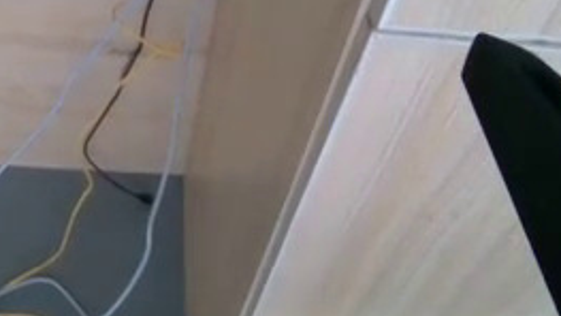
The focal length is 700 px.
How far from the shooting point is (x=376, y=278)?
23.05 inches

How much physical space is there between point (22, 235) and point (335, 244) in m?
0.765

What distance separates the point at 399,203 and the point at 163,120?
0.715 meters

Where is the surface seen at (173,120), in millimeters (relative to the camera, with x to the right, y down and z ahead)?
(-176, -60, 1161)

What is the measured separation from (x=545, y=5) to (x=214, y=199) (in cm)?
58.2

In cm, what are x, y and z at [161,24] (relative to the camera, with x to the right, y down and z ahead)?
(-17.0, -18.9, 99.1)

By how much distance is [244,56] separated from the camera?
744mm

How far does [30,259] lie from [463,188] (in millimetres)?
838

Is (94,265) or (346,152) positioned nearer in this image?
(346,152)

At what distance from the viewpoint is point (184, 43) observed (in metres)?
1.025

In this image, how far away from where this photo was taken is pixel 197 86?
3.574 feet

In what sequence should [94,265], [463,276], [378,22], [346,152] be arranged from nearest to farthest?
[378,22] → [346,152] → [463,276] → [94,265]

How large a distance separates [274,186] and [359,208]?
99 millimetres

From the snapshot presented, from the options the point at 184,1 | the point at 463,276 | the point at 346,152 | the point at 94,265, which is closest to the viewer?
the point at 346,152

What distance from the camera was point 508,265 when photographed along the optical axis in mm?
577

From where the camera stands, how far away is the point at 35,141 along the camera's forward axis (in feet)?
3.857

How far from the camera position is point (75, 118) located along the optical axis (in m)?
1.139

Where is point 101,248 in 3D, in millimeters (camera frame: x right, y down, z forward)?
(-297, 152, 1164)

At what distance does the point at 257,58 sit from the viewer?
0.681 meters

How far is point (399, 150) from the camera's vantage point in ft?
1.493

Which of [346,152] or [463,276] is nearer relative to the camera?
[346,152]

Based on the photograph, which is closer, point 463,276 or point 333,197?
point 333,197

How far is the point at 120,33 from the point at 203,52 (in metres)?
0.126
